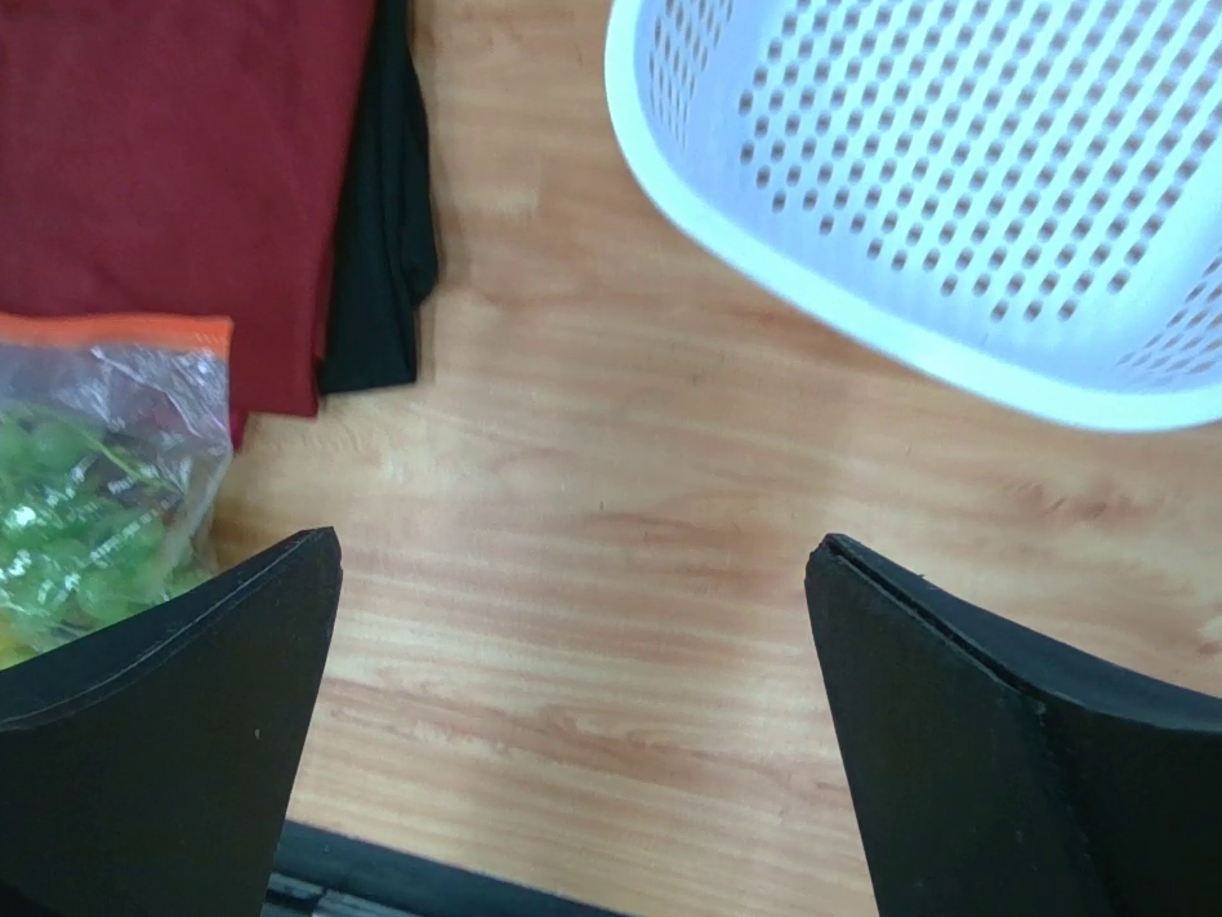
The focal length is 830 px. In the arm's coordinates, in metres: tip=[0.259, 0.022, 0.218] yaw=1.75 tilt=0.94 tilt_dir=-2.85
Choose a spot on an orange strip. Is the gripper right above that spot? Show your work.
Orange strip: at (195, 334)
Where the gripper would land: (652, 516)
Gap right in the image ≈ -0.150 m
Gap up in the image ≈ 0.067 m
Image right, in the arm's axes = (cos(yaw), sin(yaw)) = (cos(1.75), sin(1.75)) = (-0.178, 0.984)
Image up, in the arm's axes = (-sin(yaw), cos(yaw)) = (-0.984, -0.178)
Move = gap right × image right + gap up × image up = -0.150 × (-0.178, 0.984) + 0.067 × (-0.984, -0.178) = (-0.039, -0.160) m
Goal = tip + move = (0.259, 0.022) + (-0.039, -0.160) = (0.220, -0.138) m
Distance to move = √((-0.039)² + (-0.160)²) = 0.165 m
Lined up (within 0.02 m)? 0.165 ≥ 0.02, so no
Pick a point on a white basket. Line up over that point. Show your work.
White basket: at (1060, 183)
Where the gripper would land: (652, 516)
Gap right in the image ≈ 0.160 m
Gap up in the image ≈ 0.127 m
Image right, in the arm's axes = (cos(yaw), sin(yaw)) = (cos(1.75), sin(1.75)) = (-0.178, 0.984)
Image up, in the arm's axes = (-sin(yaw), cos(yaw)) = (-0.984, -0.178)
Move = gap right × image right + gap up × image up = 0.160 × (-0.178, 0.984) + 0.127 × (-0.984, -0.178) = (-0.153, 0.135) m
Goal = tip + move = (0.259, 0.022) + (-0.153, 0.135) = (0.106, 0.157) m
Distance to move = √((-0.153)² + 0.135²) = 0.204 m
Lined up to begin with (within 0.02 m)? 0.204 ≥ 0.02, so no
